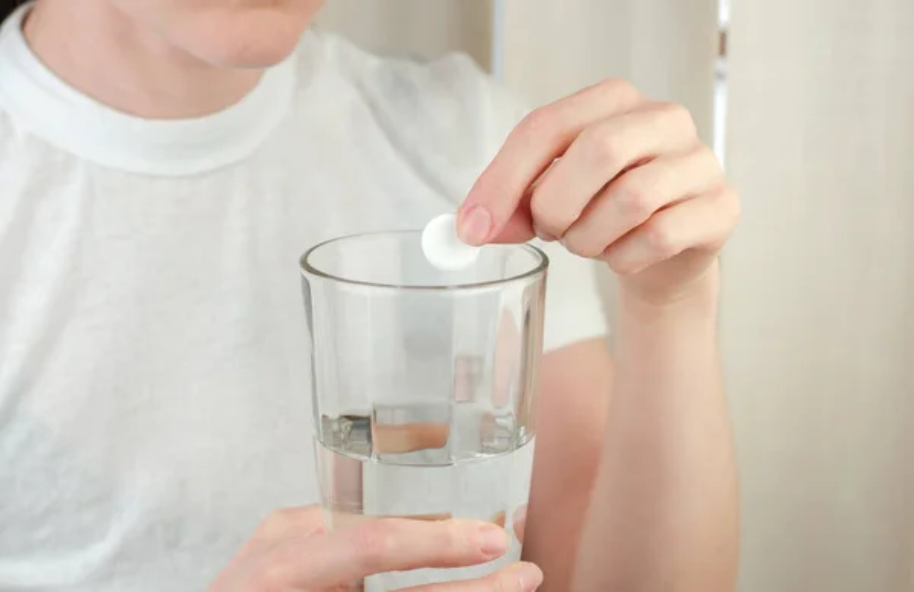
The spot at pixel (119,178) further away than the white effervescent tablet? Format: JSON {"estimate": true}
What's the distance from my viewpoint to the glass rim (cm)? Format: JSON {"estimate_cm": 50.7}
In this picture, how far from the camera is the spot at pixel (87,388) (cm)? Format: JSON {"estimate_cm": 74.3}
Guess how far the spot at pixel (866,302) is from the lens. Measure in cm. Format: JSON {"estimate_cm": 75.0}
